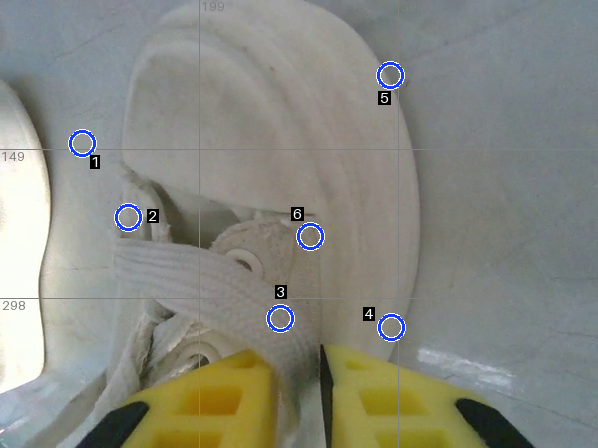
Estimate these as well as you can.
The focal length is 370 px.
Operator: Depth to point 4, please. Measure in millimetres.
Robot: Approximately 112 mm
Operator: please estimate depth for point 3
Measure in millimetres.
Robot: Approximately 84 mm
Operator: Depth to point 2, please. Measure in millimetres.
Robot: Approximately 117 mm
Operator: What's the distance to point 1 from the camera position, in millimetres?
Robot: Approximately 205 mm
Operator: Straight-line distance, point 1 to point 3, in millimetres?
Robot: Approximately 181 mm
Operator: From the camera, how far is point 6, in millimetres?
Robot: Approximately 87 mm
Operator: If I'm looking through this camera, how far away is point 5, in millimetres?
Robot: Approximately 111 mm
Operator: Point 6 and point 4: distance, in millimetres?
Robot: Approximately 46 mm
